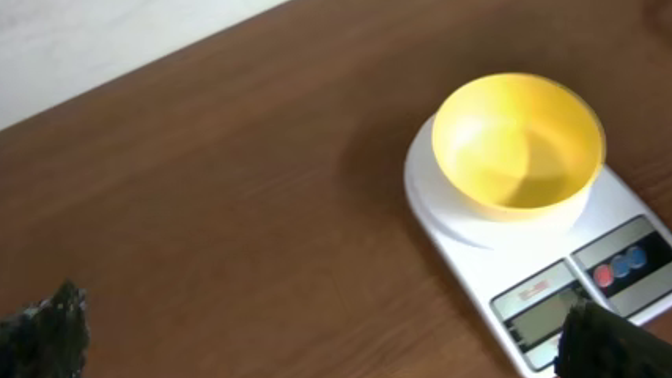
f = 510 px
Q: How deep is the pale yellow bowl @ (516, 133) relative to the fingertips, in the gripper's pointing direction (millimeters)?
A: 314 mm
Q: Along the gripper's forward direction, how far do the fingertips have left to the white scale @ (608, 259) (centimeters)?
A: 23.0 cm
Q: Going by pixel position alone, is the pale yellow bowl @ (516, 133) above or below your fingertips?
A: above
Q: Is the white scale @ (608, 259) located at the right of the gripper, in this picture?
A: yes
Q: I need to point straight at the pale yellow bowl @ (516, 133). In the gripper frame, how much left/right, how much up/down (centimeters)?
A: right 15.4 cm, down 10.6 cm
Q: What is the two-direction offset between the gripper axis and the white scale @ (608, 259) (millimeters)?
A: right 205 mm, down 169 mm
